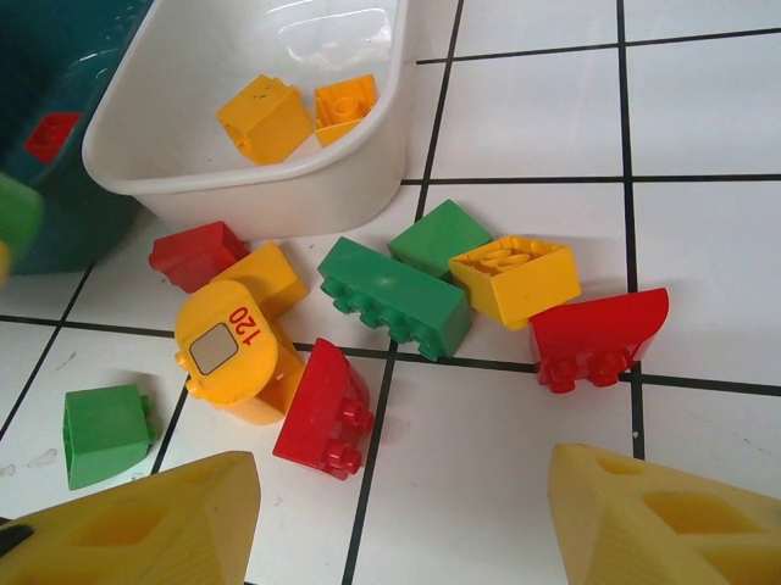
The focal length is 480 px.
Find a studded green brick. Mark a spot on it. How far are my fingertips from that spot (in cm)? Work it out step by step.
Where the fingertips would meet: pixel (400, 475), depth ~ 9.3 cm
Studded green brick: pixel (110, 435), depth ~ 20.4 cm
Ahead = object depth - fingertip depth = 20.4 - 9.3 = 11.1 cm
Right of the fingertips ~ -12.1 cm
Down from the fingertips ~ 2.5 cm
Total distance = sqrt(ahead**2 + right**2 + down**2) = sqrt(11.1**2 + (-12.1)**2 + 2.5**2) = 16.6 cm
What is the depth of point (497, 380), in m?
0.199
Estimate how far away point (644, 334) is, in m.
0.164
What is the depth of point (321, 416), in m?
0.177
